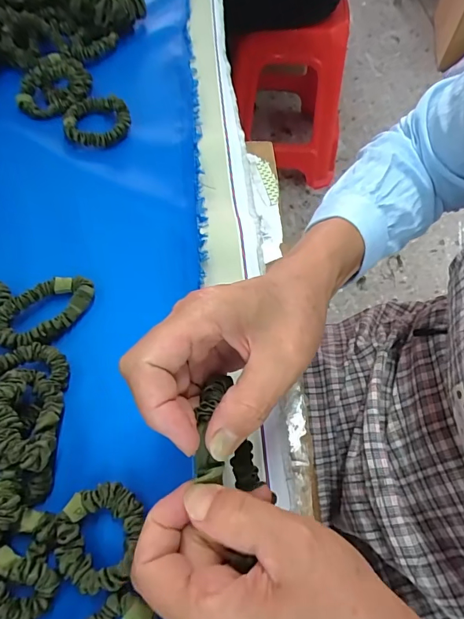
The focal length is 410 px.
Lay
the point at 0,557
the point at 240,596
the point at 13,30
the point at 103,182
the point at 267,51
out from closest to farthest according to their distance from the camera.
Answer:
1. the point at 240,596
2. the point at 0,557
3. the point at 103,182
4. the point at 13,30
5. the point at 267,51

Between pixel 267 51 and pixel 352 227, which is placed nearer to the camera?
pixel 352 227

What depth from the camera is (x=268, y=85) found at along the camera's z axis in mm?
1453

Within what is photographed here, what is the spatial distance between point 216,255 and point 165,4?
438mm

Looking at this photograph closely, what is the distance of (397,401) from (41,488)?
30.7 centimetres

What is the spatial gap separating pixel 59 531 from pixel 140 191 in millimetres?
293

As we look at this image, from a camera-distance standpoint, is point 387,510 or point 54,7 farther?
point 54,7

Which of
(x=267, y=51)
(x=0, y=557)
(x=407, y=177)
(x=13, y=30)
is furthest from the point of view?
(x=267, y=51)

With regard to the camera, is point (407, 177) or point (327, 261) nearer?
point (327, 261)

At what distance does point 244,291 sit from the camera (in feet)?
0.690

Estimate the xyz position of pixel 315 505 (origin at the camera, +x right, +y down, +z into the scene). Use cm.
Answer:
(5.6, 13.2, 27.7)

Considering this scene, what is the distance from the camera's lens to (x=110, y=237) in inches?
16.72

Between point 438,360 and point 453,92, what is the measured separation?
0.705 ft

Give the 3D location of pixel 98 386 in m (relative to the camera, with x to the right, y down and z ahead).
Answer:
(-0.112, 0.064, 0.346)

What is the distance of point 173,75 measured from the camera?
0.487 m

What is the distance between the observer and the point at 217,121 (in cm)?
43.5

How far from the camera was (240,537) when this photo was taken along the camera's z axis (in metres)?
0.181

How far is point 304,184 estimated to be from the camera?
1.367 meters

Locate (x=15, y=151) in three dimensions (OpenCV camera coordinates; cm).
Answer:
(-21.7, -15.9, 41.5)

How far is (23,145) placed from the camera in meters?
0.412

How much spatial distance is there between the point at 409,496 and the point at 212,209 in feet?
1.023

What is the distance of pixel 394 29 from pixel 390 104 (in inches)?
23.69

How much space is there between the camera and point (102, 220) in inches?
16.63
